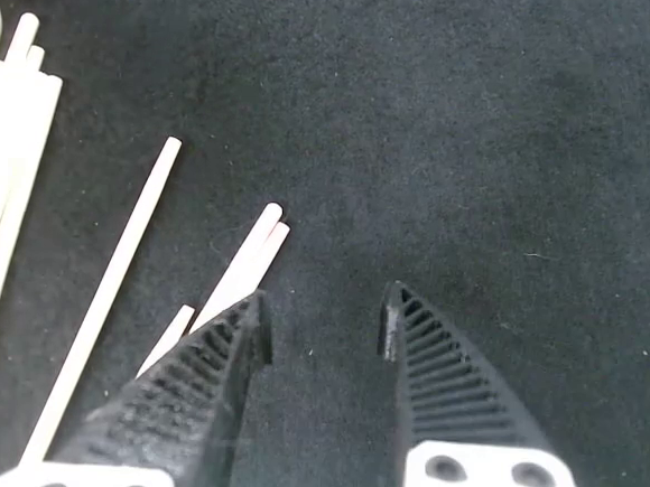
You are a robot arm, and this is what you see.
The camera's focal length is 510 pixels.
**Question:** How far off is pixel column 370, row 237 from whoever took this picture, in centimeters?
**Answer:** Pixel column 370, row 237 lies at roughly 16.8 cm from the camera.

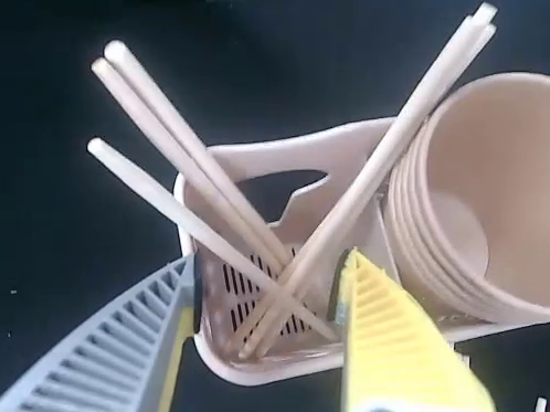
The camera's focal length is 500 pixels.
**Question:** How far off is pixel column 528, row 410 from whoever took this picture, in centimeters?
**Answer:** Pixel column 528, row 410 lies at roughly 31.4 cm from the camera.

